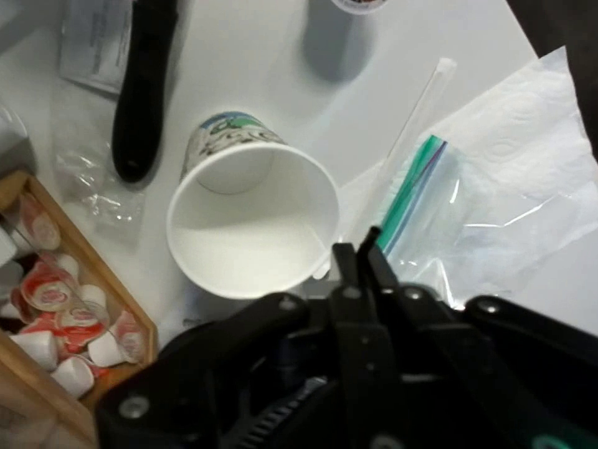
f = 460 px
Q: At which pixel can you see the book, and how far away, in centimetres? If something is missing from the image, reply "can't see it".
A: can't see it
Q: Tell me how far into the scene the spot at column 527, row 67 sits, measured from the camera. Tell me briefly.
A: Roughly 35.0 centimeters from the viewpoint.
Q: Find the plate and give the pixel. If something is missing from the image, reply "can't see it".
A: can't see it
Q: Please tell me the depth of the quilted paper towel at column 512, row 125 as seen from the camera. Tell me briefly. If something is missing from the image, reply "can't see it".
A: 36.8 centimeters or so.
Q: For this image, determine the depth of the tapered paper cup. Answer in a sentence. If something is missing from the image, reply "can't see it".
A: I'd say 30.9 centimeters.
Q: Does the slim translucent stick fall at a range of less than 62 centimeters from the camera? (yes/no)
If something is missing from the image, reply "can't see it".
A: Yes
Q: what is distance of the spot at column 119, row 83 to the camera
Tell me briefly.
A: 27.6 centimeters, roughly.
